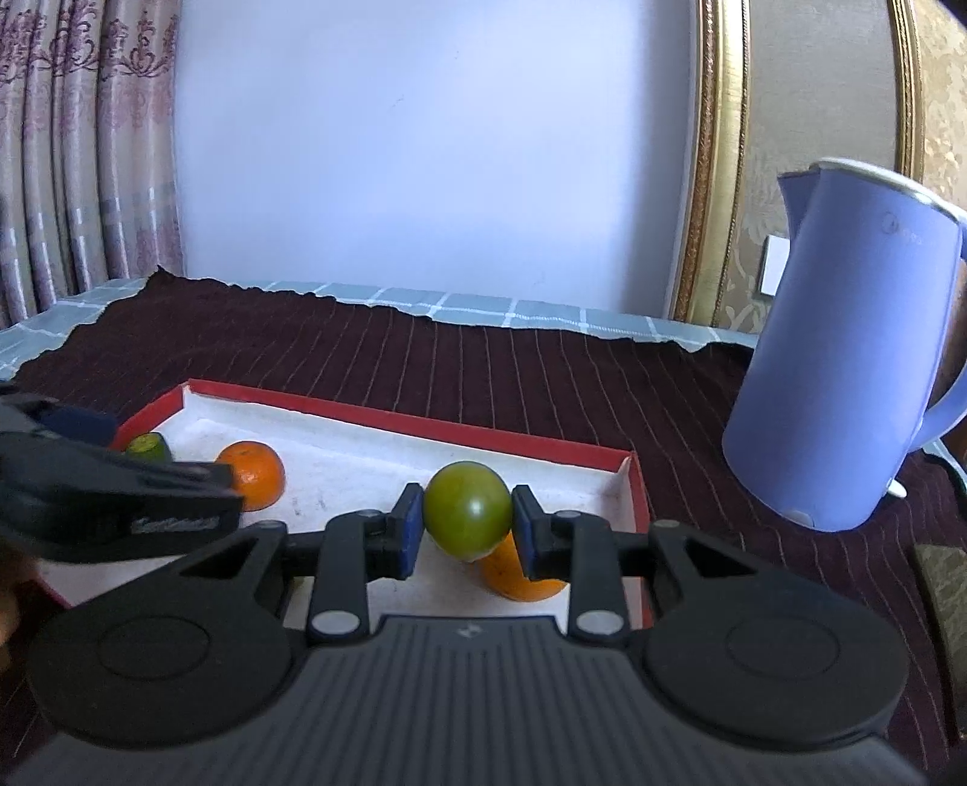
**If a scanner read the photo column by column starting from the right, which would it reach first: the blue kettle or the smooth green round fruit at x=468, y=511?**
the blue kettle

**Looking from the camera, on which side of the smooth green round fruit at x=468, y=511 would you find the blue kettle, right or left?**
right

